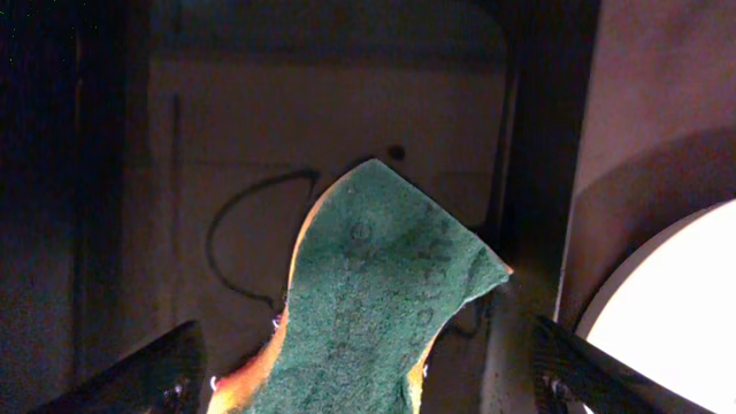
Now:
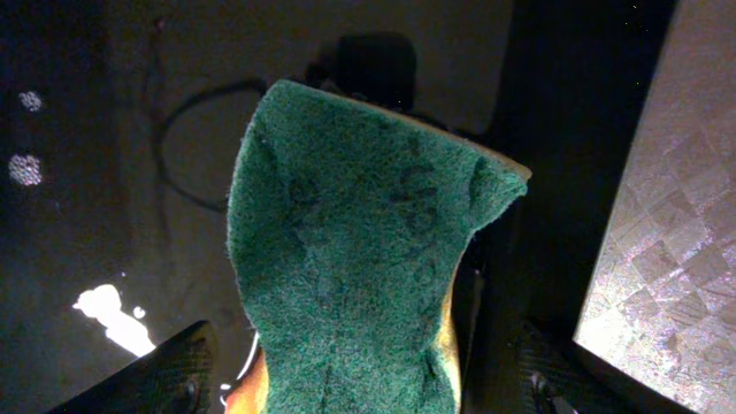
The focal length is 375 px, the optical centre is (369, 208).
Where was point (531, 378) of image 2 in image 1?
on the gripper
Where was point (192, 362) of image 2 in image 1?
on the gripper
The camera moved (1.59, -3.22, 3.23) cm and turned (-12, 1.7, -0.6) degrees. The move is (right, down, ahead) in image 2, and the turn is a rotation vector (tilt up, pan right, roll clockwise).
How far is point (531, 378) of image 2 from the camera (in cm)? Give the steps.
In image 1: it moves with the camera, so can't triangulate
Estimated depth: about 8.7 cm
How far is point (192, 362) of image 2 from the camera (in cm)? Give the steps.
In image 1: it moves with the camera, so can't triangulate
Estimated depth: about 8.3 cm
